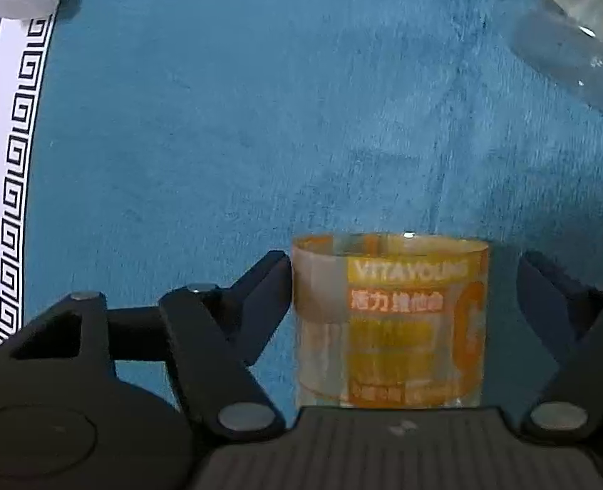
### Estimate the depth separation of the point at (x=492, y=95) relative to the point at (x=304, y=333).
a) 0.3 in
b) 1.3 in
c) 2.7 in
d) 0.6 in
b

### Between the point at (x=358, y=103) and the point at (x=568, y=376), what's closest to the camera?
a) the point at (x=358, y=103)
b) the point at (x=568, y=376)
b

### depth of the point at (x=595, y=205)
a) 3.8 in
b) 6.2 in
b

